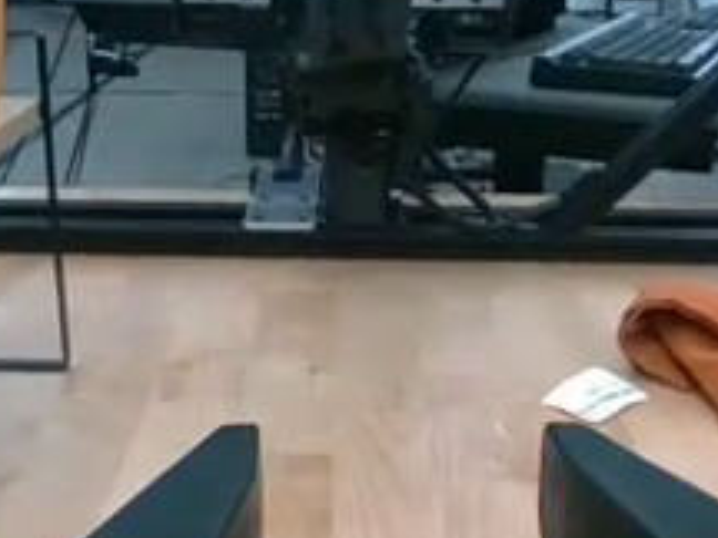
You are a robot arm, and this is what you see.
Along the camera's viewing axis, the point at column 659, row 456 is 49.6 centimeters out.
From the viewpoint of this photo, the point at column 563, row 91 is 101.1 centimeters away.
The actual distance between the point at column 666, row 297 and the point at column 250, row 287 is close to 26.0 centimeters.
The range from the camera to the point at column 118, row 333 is 61.8 centimeters.
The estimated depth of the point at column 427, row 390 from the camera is 55.9 centimeters.
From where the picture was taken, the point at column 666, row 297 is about 58.6 centimeters away.
